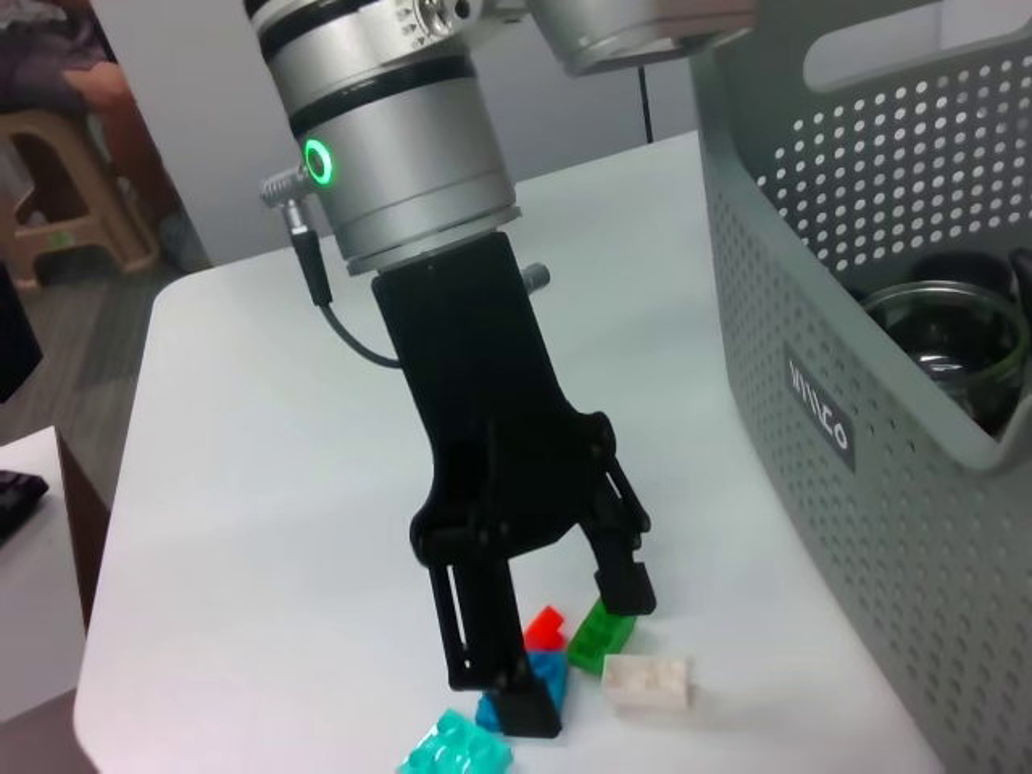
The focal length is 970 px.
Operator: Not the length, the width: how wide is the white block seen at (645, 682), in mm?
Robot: around 20 mm
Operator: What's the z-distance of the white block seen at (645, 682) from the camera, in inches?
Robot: around 14.4 in
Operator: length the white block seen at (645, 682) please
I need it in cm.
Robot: around 3.4 cm
